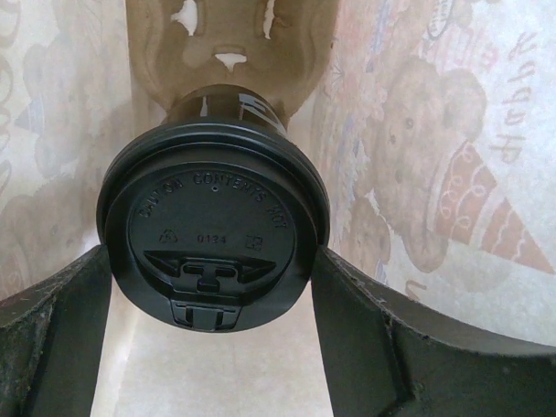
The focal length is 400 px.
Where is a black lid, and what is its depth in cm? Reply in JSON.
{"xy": [214, 202], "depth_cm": 13.1}
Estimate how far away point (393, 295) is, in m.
0.098
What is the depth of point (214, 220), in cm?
13.4
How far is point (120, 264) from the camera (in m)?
0.141
